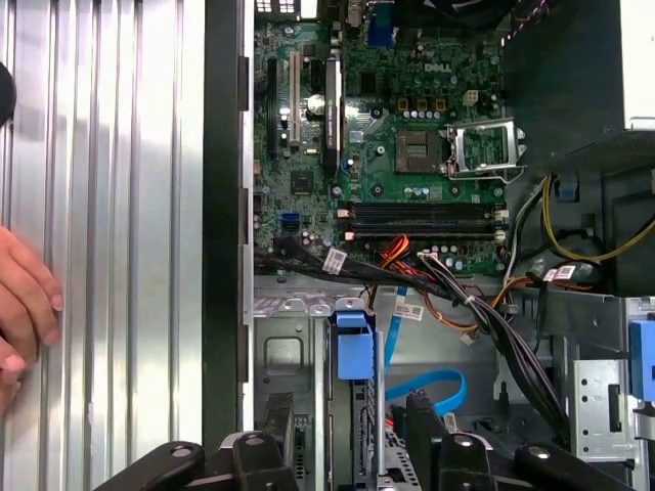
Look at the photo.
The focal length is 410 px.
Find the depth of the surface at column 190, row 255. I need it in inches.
15.3 in.
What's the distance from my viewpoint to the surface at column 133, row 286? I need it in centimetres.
38.6 cm.
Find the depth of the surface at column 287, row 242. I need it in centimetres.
33.2 cm.
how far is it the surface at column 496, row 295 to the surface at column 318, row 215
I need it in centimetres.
18.5 cm.
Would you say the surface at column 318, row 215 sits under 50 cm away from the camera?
Yes.
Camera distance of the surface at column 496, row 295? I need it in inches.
15.1 in.
